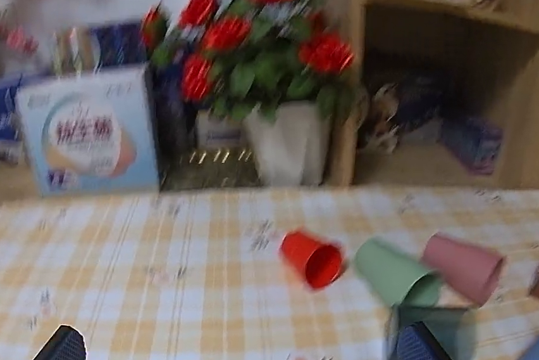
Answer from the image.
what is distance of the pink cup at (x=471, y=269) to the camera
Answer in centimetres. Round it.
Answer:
The depth is 42 centimetres.
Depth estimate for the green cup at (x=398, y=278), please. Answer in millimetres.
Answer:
Roughly 413 millimetres from the viewpoint.
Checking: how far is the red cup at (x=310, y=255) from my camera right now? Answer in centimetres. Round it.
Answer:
Looks like 46 centimetres.
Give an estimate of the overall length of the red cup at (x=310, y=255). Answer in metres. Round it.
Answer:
About 0.09 metres.
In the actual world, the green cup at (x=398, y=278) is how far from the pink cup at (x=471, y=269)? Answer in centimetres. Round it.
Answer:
About 11 centimetres apart.
